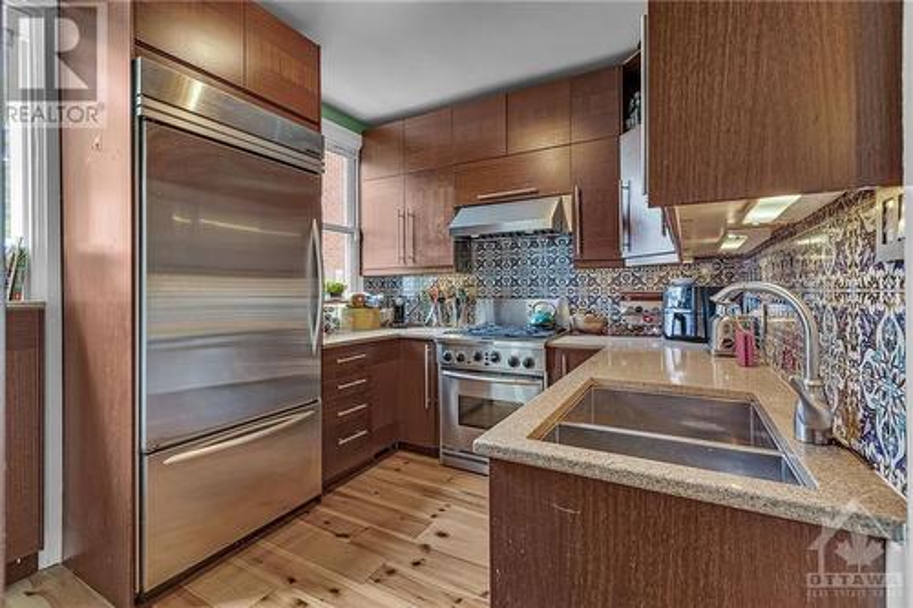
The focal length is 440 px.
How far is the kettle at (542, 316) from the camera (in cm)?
308.2
